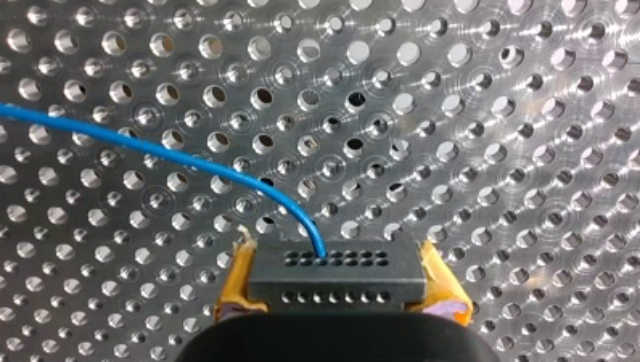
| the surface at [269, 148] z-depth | 0.216 meters |
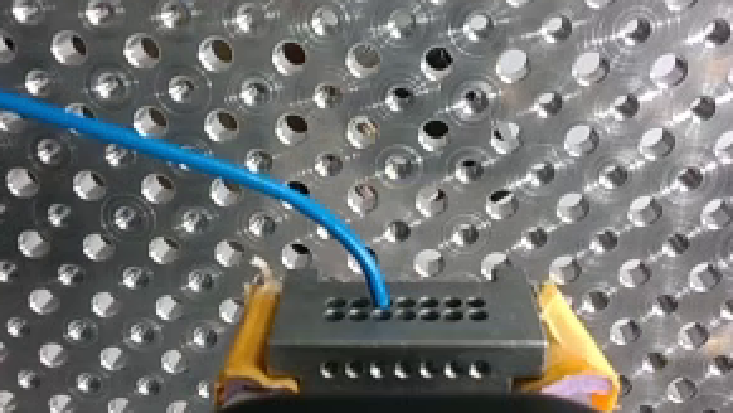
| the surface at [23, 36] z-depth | 0.210 meters |
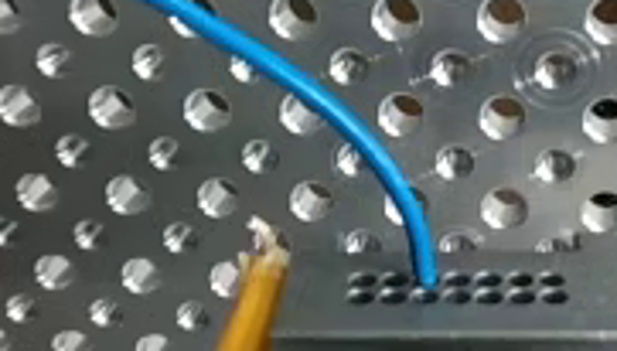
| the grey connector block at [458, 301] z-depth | 0.116 meters |
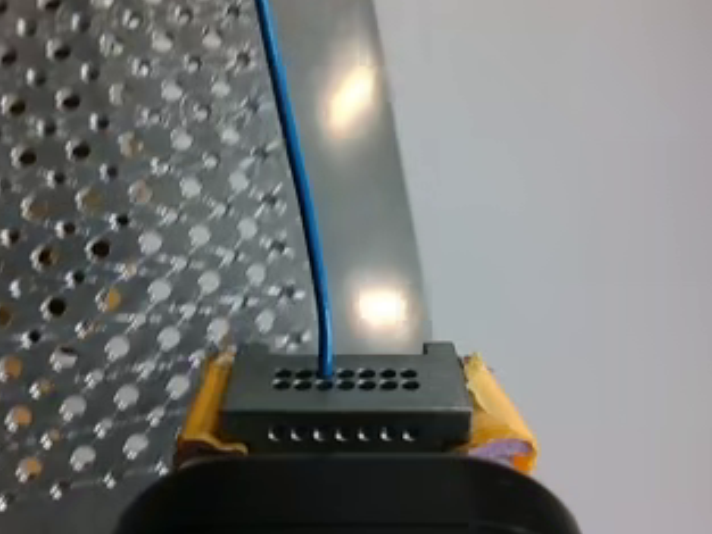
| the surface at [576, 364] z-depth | 0.342 meters |
